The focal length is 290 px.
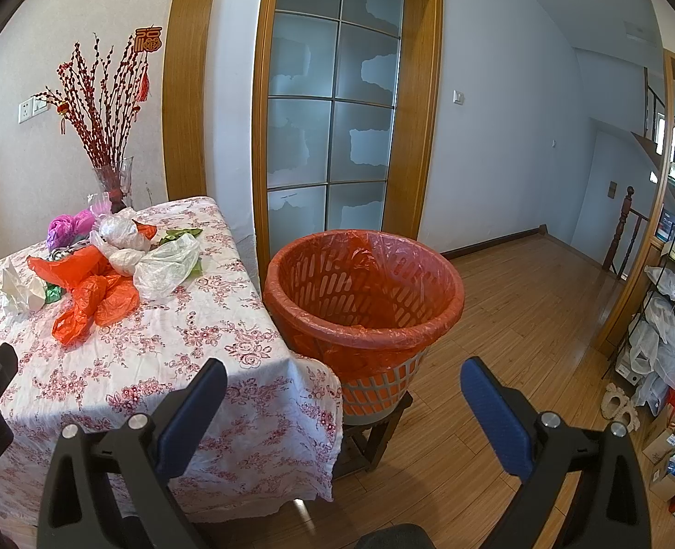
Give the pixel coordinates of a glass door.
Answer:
(333, 120)

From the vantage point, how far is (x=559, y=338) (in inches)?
54.21

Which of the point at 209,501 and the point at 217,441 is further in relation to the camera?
the point at 209,501

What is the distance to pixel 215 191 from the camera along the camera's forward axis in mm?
1066

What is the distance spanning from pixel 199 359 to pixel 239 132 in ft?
3.413

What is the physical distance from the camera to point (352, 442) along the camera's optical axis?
31.89 inches

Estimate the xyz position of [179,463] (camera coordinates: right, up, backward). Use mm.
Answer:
(-48, -56, -61)

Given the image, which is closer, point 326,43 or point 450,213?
point 326,43

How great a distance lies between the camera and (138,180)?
856mm

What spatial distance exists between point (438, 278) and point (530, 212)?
3142 mm

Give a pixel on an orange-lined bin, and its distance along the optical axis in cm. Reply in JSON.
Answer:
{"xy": [365, 295], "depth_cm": 56.8}

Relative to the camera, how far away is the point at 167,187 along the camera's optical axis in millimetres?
935

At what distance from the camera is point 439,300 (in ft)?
1.426

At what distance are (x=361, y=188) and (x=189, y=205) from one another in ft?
4.444

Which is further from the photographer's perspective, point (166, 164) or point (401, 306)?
point (166, 164)

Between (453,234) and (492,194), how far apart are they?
23.08 inches

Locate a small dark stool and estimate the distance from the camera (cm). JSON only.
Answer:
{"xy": [374, 439], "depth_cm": 65.2}

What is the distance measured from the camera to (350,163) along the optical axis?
167.0 centimetres

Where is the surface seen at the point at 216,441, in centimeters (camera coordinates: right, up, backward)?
(-13.2, -17.8, -24.7)

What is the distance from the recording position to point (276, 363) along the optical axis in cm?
24.1
